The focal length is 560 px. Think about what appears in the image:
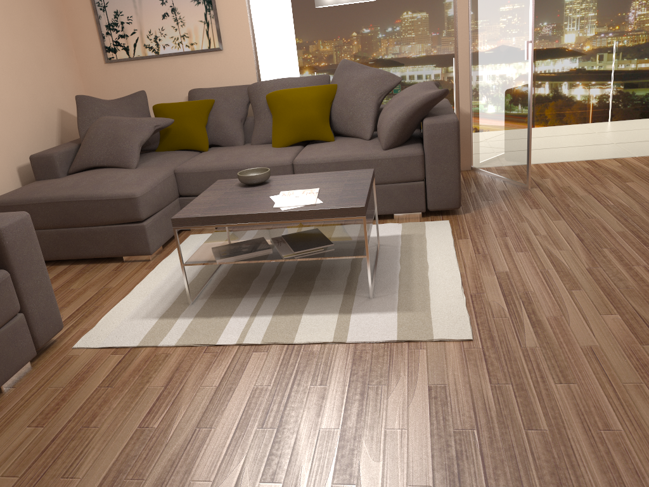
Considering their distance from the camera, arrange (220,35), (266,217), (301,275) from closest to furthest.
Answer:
(266,217)
(301,275)
(220,35)

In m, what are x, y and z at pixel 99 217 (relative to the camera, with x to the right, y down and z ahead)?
(-1.64, -0.19, 4.11)

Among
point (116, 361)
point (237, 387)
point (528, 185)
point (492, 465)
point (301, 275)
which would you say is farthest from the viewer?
point (528, 185)

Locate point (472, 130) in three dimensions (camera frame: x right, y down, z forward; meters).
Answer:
(1.46, -1.12, 5.55)

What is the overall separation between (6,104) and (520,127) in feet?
14.4

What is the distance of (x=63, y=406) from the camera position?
8.35ft

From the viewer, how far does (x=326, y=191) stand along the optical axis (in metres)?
3.39

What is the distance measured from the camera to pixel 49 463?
2191 mm

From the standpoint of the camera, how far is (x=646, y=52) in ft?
26.7

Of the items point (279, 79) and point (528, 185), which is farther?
point (279, 79)

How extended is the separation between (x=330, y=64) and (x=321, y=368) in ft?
12.4

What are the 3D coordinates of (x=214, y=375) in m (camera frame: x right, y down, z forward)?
(-0.52, 0.62, 2.65)

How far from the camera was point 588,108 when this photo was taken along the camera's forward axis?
8.74 meters

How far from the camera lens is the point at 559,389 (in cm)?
228

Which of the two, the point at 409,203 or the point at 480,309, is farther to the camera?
the point at 409,203

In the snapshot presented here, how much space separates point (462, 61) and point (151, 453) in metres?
4.51

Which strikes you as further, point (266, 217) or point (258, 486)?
point (266, 217)

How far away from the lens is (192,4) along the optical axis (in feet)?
18.0

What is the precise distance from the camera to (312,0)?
17.6 feet

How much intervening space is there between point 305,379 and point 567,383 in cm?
111

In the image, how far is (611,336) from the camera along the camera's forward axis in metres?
2.60

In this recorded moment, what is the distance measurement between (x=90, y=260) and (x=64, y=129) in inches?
76.4

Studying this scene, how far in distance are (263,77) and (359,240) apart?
9.75ft
